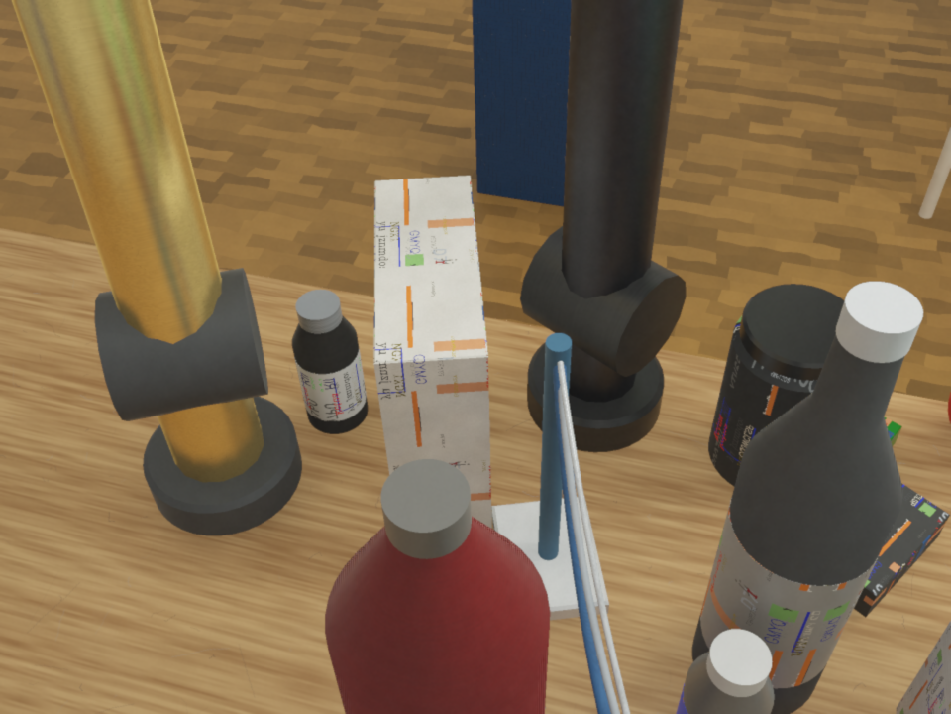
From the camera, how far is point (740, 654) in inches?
20.09

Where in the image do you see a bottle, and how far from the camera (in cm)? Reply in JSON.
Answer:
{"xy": [815, 502], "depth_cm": 46.7}

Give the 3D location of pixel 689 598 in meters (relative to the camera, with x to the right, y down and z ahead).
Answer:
(0.138, 0.155, 0.664)

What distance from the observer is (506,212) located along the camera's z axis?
2.309 m

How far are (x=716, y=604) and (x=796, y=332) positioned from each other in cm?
17.7

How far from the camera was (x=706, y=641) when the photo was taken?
0.597 metres

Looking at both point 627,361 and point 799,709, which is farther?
point 627,361

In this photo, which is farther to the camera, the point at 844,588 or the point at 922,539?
the point at 922,539

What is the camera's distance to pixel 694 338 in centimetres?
202.8

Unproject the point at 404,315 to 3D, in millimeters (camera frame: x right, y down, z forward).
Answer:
(-39, -23, 568)

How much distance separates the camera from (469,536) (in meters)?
0.354

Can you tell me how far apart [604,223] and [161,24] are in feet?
8.687

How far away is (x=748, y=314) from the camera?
0.645 m

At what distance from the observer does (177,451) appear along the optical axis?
2.221 feet

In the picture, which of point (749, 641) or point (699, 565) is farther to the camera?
point (699, 565)

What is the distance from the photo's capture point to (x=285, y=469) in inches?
27.66

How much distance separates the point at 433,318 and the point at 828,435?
218 millimetres

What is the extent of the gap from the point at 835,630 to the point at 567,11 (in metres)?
1.641
